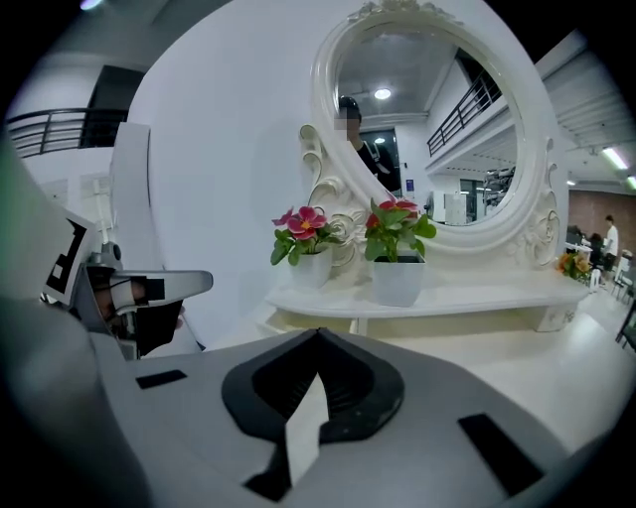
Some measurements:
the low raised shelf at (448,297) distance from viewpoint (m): 0.180
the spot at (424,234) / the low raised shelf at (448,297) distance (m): 0.105
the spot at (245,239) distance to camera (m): 0.431
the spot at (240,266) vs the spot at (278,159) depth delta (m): 0.139
